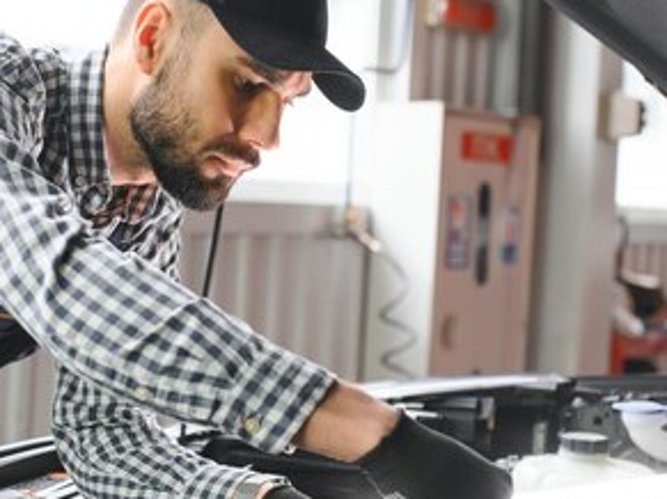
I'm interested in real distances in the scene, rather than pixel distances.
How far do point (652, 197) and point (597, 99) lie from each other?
161 centimetres

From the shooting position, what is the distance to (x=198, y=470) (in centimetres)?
141

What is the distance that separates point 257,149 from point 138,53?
19 cm

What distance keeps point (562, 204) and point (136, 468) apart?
11.3ft

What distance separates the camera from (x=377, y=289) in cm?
423

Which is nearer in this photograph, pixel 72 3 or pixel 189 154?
pixel 189 154

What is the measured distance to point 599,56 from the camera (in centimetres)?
460

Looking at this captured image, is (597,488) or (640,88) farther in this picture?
(640,88)

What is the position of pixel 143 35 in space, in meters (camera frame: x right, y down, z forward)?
(-0.24, -0.27, 1.55)

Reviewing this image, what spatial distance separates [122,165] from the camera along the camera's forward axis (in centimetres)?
164

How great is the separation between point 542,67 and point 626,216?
1.12 m

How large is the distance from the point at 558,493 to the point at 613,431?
1.63ft

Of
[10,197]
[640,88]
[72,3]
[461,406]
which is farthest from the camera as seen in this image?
[640,88]

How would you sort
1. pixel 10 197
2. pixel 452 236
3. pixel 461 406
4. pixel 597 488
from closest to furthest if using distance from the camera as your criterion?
pixel 10 197
pixel 597 488
pixel 461 406
pixel 452 236

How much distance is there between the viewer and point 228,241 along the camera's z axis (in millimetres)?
3711

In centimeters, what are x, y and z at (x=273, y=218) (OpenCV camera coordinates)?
(-18, -9, 385)

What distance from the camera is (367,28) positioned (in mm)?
4347

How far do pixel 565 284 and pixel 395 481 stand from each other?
359cm

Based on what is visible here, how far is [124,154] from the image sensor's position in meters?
1.63

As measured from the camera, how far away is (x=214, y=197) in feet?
5.42

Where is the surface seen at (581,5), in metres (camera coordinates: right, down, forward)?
(0.25, -0.25, 1.33)

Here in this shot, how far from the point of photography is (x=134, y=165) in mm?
1634

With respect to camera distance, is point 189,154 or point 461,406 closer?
point 189,154
